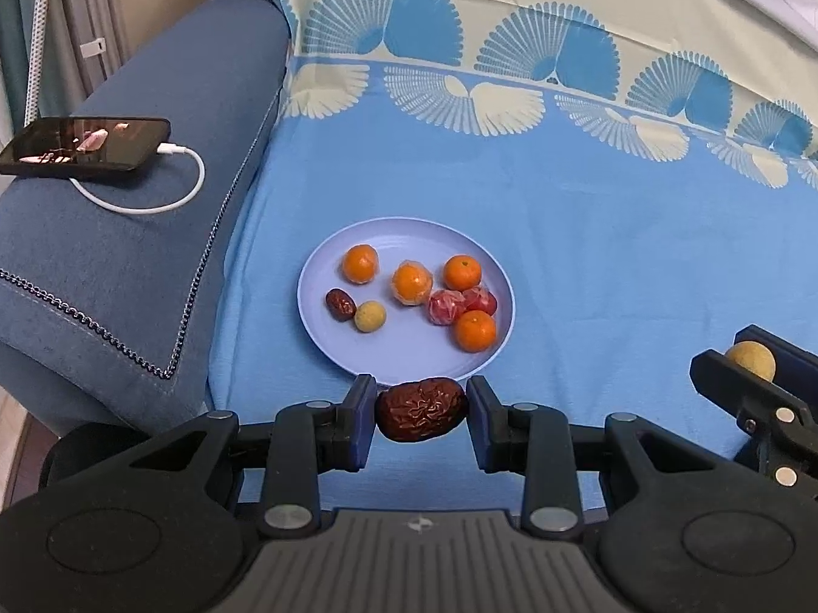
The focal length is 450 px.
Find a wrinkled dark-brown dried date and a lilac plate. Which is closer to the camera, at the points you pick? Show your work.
Wrinkled dark-brown dried date: pixel (429, 408), depth: about 12.9 cm
Lilac plate: pixel (412, 348), depth: about 39.7 cm
Comparison: 12.9 < 39.7
Answer: wrinkled dark-brown dried date
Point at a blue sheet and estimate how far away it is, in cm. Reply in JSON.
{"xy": [637, 263], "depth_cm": 51.1}
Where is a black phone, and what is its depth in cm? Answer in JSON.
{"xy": [91, 149], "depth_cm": 27.7}
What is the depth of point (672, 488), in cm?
6.2
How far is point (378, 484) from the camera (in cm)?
31.8
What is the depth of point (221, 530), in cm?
5.3
